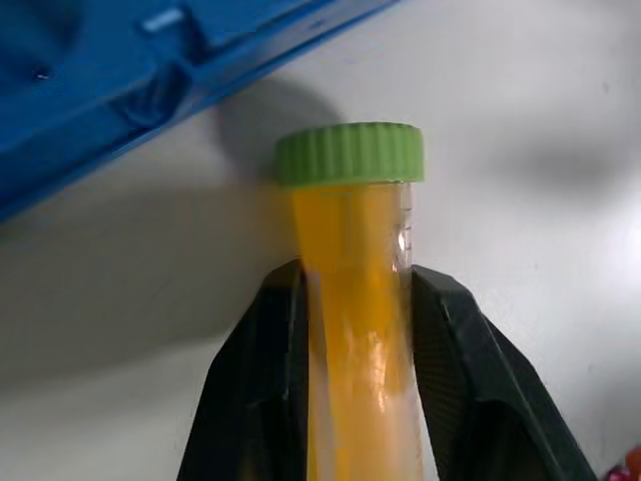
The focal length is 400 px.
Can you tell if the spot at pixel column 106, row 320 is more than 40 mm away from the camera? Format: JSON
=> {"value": true}
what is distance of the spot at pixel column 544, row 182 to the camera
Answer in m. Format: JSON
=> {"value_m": 0.159}
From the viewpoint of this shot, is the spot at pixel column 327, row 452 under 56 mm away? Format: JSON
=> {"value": false}
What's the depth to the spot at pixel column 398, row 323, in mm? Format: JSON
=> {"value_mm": 88}
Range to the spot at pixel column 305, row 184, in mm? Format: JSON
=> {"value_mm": 82}
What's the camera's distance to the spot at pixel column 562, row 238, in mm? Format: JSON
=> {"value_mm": 166}
